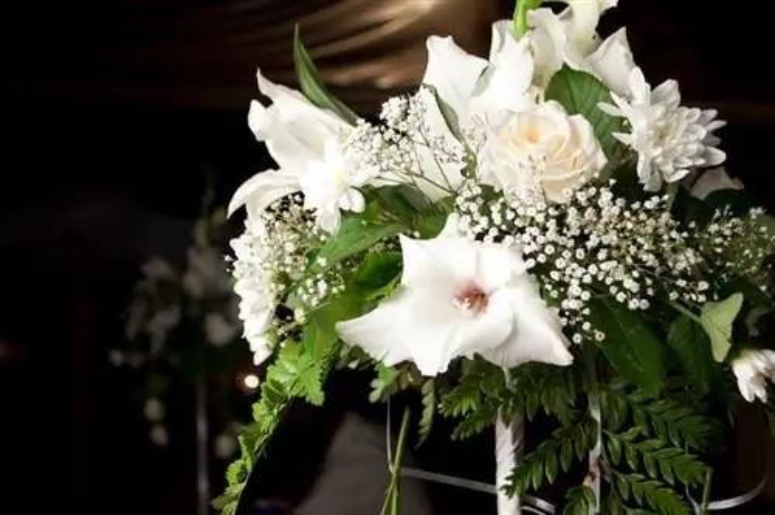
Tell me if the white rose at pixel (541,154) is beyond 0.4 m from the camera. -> yes
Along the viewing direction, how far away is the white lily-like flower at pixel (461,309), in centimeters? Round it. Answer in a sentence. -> Measured from the camera, the white lily-like flower at pixel (461,309) is 95 cm away.
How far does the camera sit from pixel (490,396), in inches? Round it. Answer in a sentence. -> Relative to the camera, pixel (490,396) sits at a depth of 39 in.
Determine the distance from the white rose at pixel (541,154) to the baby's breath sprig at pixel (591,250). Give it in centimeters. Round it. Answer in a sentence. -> The real-world distance between the white rose at pixel (541,154) and the baby's breath sprig at pixel (591,250) is approximately 6 cm.
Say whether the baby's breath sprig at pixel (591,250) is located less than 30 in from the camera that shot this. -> no
